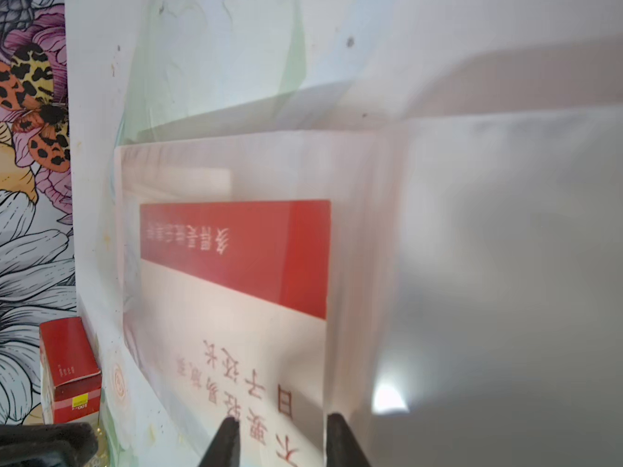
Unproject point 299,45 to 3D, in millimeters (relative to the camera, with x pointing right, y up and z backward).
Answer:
(-5, 62, -114)

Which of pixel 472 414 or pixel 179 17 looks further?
pixel 179 17

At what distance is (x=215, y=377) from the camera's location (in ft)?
0.44

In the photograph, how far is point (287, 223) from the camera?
10.5 cm

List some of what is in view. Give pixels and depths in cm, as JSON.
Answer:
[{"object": "red box", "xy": [69, 369], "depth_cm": 31.1}]

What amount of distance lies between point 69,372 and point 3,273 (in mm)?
199

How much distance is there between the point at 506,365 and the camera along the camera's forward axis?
0.229 feet

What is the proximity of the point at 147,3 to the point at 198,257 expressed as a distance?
0.17 m

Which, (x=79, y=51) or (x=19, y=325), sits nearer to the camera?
(x=79, y=51)

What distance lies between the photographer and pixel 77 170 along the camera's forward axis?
13.69 inches

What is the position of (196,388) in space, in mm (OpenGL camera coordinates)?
(-57, -71, -144)

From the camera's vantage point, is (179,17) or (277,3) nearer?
(277,3)

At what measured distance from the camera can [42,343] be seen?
1.096 ft

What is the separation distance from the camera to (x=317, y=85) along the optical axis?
0.11 metres

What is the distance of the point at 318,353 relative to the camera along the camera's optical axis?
10.0cm

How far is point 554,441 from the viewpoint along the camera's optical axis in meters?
0.07

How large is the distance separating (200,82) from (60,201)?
0.41 meters

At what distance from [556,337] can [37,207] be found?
1.829ft
